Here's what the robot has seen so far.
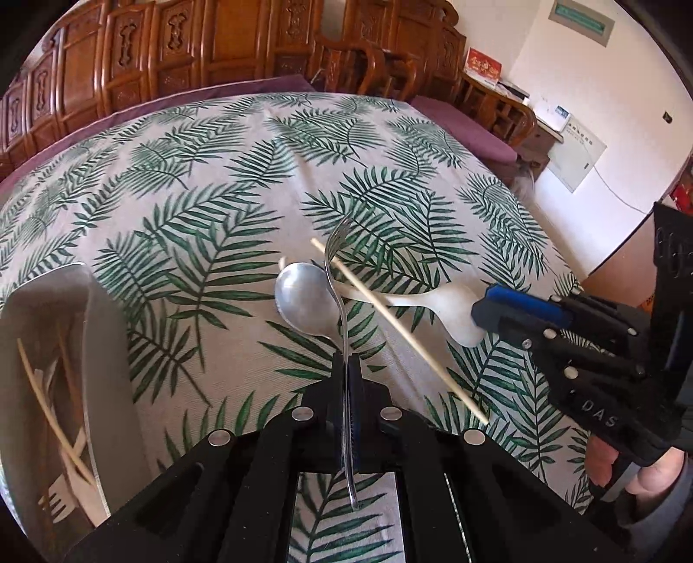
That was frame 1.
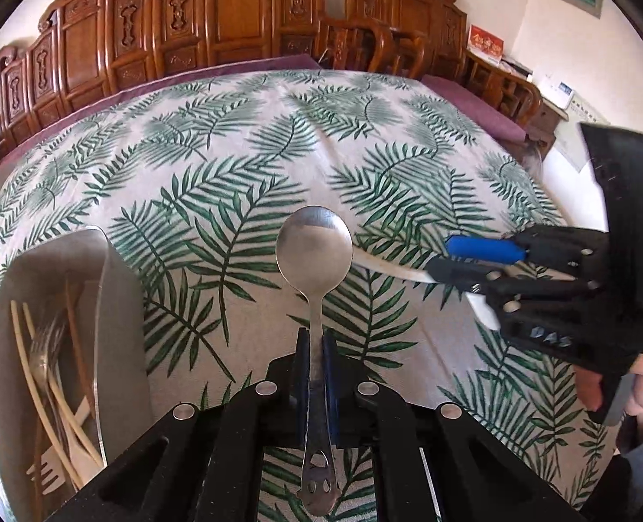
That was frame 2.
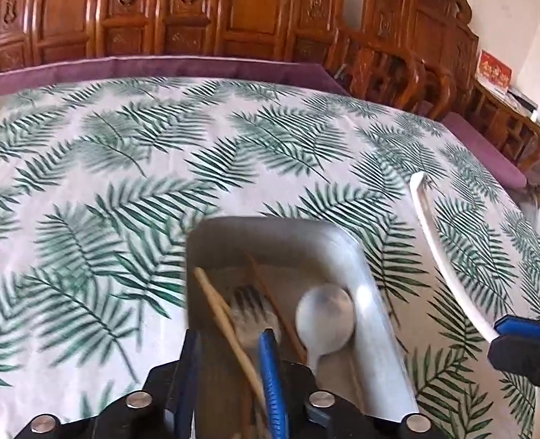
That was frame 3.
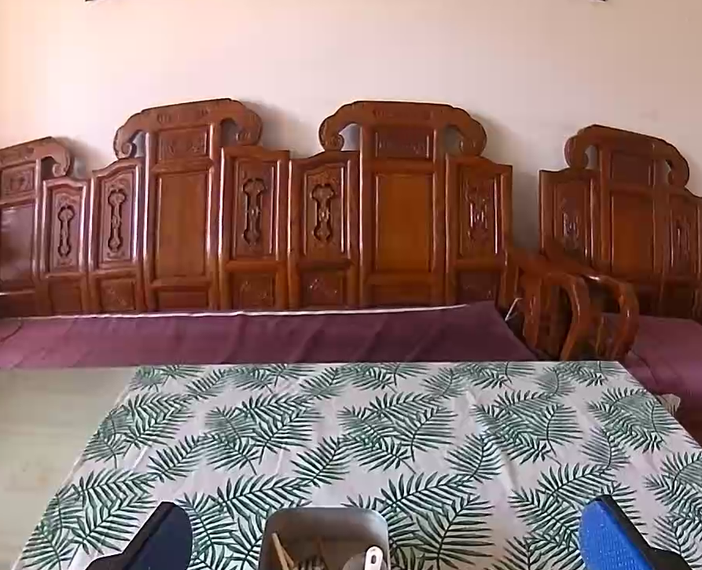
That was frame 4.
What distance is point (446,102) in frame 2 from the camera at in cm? 45.8 centimeters
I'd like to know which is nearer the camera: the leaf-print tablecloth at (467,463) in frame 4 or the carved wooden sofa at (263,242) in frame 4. The leaf-print tablecloth
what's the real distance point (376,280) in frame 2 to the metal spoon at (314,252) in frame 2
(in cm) 5.9 centimeters
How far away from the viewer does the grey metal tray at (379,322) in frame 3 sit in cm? 18.6 centimeters
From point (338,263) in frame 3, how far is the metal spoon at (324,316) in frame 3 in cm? 4.8 centimeters
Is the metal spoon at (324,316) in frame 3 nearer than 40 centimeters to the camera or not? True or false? True
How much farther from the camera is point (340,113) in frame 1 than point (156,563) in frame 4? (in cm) 30.0 centimeters
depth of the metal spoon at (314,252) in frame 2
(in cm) 14.5 centimeters
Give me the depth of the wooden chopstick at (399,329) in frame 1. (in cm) 18.9 centimeters
